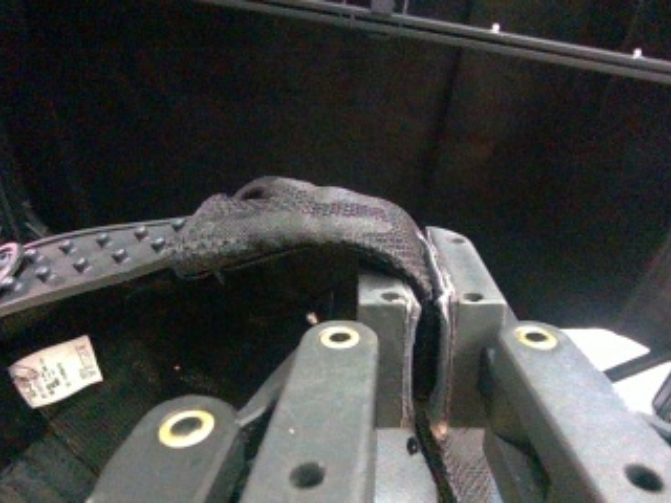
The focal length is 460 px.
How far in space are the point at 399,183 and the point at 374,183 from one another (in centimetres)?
7.1

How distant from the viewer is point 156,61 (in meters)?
1.211

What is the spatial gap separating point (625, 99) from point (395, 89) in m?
0.562

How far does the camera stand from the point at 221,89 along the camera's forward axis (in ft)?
4.009

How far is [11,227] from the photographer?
4.586 feet

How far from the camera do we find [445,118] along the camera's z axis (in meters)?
1.155

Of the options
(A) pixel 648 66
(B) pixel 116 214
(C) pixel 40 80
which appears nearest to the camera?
(A) pixel 648 66

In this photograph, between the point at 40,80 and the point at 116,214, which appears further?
the point at 116,214

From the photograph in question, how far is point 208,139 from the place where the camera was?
1.310 m

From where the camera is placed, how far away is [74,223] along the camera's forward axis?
154.1cm

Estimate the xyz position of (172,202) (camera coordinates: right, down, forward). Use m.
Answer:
(-0.499, -0.153, 1.448)

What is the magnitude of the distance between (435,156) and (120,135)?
2.947 ft

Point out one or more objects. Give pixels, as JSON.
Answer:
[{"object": "studded snap strap", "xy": [82, 256]}]

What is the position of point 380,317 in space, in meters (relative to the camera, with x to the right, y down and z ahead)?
(0.008, 0.012, 0.084)

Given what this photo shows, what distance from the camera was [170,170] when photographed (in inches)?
54.58

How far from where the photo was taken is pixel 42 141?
139.2cm

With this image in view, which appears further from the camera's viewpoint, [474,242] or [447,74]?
[474,242]

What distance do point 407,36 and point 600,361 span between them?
3.849ft
